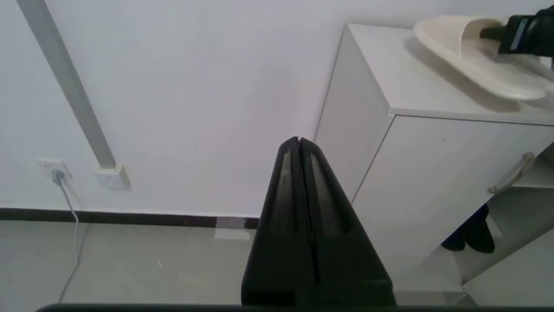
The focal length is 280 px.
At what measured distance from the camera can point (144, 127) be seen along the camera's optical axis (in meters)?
0.678

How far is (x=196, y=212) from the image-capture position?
0.942m

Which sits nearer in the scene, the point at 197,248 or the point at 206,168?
the point at 206,168

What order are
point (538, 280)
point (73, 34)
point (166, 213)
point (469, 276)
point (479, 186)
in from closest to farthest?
point (479, 186), point (73, 34), point (538, 280), point (469, 276), point (166, 213)

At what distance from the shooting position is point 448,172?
0.392m

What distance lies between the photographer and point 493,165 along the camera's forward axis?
391mm

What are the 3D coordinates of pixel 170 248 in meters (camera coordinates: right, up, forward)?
(-0.344, -0.295, 0.935)

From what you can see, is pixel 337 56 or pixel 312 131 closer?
pixel 337 56

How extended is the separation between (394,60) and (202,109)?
0.412m

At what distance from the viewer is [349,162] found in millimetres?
452

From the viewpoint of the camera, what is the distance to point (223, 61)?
56.3cm

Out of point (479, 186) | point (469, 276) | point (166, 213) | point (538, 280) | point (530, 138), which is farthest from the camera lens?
point (166, 213)

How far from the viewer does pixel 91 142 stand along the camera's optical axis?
26.68 inches

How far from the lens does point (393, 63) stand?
39.1 centimetres

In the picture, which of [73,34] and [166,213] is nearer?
[73,34]

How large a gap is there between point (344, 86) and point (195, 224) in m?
0.716

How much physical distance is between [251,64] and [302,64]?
4.02 inches

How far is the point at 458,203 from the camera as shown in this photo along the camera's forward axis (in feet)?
1.498

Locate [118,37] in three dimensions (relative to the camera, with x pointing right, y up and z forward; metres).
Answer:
(-0.292, 0.224, 0.525)

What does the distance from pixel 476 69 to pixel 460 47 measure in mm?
48

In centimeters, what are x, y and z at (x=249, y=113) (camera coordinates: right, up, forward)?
(-5.9, 10.2, 65.3)

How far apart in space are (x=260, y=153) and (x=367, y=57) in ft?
1.332

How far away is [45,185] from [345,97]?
89.4 cm
